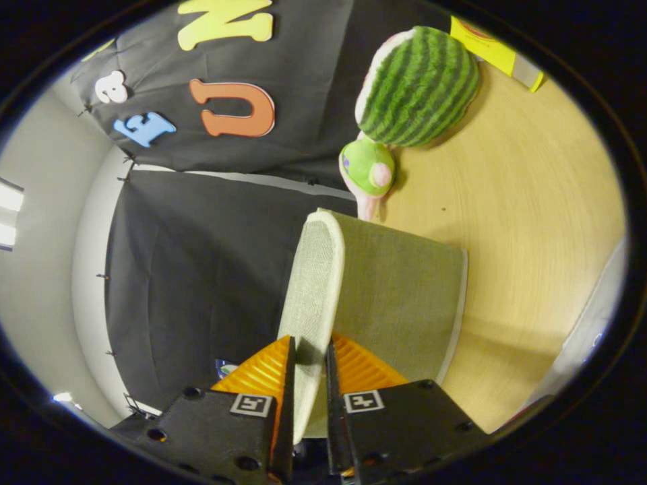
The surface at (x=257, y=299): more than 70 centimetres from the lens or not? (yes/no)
yes
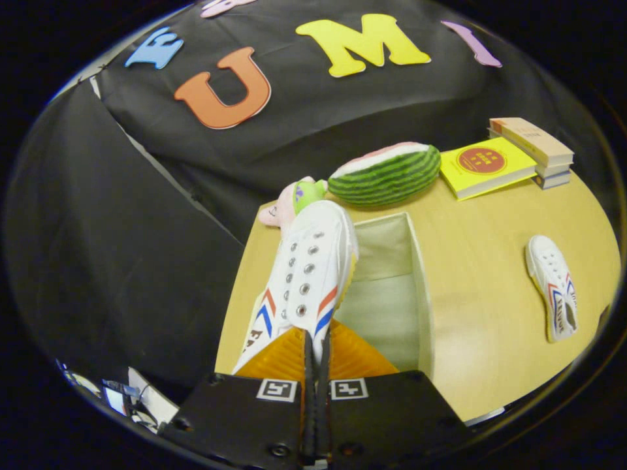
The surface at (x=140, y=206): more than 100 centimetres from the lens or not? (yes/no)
no
